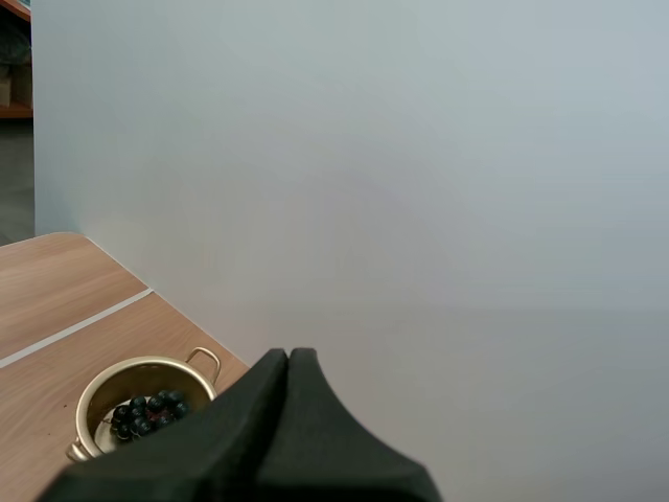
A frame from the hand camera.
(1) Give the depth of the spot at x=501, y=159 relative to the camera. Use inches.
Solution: Its depth is about 16.6 in.
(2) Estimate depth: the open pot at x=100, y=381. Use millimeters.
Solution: Around 504 mm.
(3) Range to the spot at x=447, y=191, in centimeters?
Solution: The camera is 45.6 cm from the spot at x=447, y=191.
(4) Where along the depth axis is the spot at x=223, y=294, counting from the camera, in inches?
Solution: About 26.5 in from the camera.
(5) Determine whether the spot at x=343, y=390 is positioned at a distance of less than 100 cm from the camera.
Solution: yes
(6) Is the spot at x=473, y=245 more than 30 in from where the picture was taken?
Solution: no
